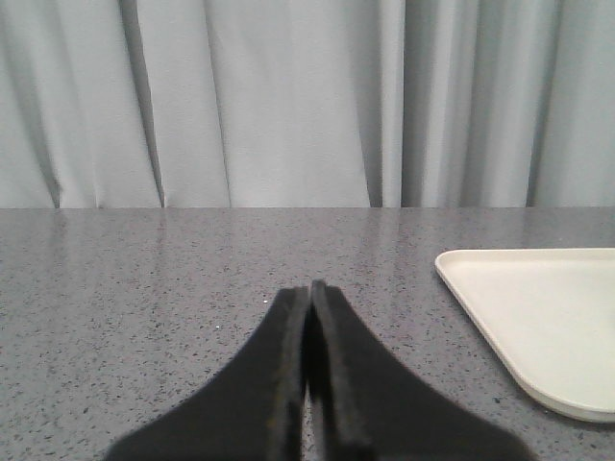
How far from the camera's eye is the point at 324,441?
78 mm

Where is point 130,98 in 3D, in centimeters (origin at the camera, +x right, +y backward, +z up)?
(-22.1, -58.8, 13.8)

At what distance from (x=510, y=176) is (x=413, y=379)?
2.043 feet

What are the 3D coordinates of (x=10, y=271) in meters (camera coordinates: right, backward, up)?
(-0.271, -0.432, -0.057)

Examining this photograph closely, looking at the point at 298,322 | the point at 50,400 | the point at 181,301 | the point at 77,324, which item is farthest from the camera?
the point at 181,301

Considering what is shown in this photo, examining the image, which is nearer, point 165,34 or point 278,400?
point 278,400

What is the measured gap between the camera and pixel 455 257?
436 millimetres

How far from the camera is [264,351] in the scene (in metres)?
0.081

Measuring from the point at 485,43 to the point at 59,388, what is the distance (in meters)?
0.601

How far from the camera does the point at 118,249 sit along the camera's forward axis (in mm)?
486

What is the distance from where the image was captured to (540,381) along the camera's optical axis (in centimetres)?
27.4

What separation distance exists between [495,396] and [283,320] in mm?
216

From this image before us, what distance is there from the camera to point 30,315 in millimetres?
354

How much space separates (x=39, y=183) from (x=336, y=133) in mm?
393

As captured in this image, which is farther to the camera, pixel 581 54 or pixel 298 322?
pixel 581 54

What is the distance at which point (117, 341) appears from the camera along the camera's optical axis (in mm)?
319

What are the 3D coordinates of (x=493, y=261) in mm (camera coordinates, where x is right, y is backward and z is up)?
(171, -437, -49)

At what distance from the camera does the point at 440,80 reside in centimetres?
60.7

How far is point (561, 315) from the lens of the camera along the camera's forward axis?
0.348 m

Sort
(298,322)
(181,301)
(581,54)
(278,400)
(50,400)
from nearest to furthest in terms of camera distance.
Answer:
(278,400) < (298,322) < (50,400) < (181,301) < (581,54)

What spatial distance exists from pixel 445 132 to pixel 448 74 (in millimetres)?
73

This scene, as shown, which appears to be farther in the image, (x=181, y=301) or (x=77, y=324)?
(x=181, y=301)

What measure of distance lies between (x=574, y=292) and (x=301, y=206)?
347 millimetres
